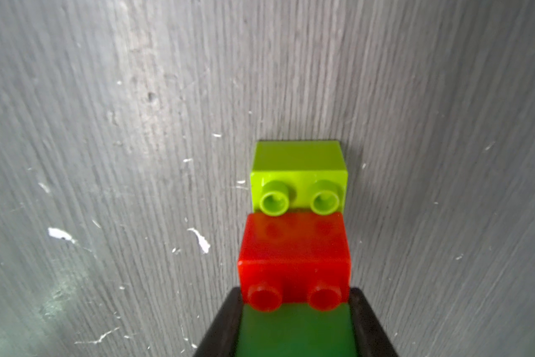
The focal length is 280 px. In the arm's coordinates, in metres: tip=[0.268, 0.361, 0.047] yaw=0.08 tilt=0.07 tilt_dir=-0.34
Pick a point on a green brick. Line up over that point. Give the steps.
Green brick: pixel (295, 349)
Going straight down, the gripper lands at: (301, 222)
Offset right in the image ≈ -0.004 m
Offset up in the image ≈ 0.013 m (as if seen from straight overhead; perspective puts the point's pixel below the landing spot)
Image right, in the arm's axes = (cos(yaw), sin(yaw)) = (cos(0.08), sin(0.08)) = (0.997, 0.080)
Image up, in the arm's axes = (-sin(yaw), cos(yaw)) = (-0.080, 0.997)
Move = offset right × image right + offset up × image up = -0.004 × (0.997, 0.080) + 0.013 × (-0.080, 0.997) = (-0.005, 0.013) m
Goal = tip + move = (0.268, 0.361) + (-0.005, 0.013) = (0.263, 0.374) m
Distance to move = √((-0.005)² + 0.013²) = 0.014 m
Lined up already (within 0.02 m)? 0.014 < 0.02, so yes
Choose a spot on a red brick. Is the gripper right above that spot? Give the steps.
Red brick: pixel (293, 256)
Going straight down, the gripper lands at: (301, 222)
Offset right in the image ≈ -0.004 m
Offset up in the image ≈ 0.027 m (as if seen from straight overhead; perspective puts the point's pixel below the landing spot)
Image right, in the arm's axes = (cos(yaw), sin(yaw)) = (cos(0.08), sin(0.08)) = (0.997, 0.080)
Image up, in the arm's axes = (-sin(yaw), cos(yaw)) = (-0.080, 0.997)
Move = offset right × image right + offset up × image up = -0.004 × (0.997, 0.080) + 0.027 × (-0.080, 0.997) = (-0.006, 0.027) m
Goal = tip + move = (0.268, 0.361) + (-0.006, 0.027) = (0.262, 0.388) m
Distance to move = √((-0.006)² + 0.027²) = 0.028 m
Lined up (within 0.02 m)? 0.028 ≥ 0.02, so no
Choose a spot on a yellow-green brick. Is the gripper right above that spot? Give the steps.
Yellow-green brick: pixel (297, 166)
Going straight down, the gripper lands at: (301, 222)
Offset right in the image ≈ -0.002 m
Offset up in the image ≈ 0.040 m
Image right, in the arm's axes = (cos(yaw), sin(yaw)) = (cos(0.08), sin(0.08)) = (0.997, 0.080)
Image up, in the arm's axes = (-sin(yaw), cos(yaw)) = (-0.080, 0.997)
Move = offset right × image right + offset up × image up = -0.002 × (0.997, 0.080) + 0.040 × (-0.080, 0.997) = (-0.005, 0.040) m
Goal = tip + move = (0.268, 0.361) + (-0.005, 0.040) = (0.263, 0.401) m
Distance to move = √((-0.005)² + 0.040²) = 0.040 m
Lined up (within 0.02 m)? 0.040 ≥ 0.02, so no
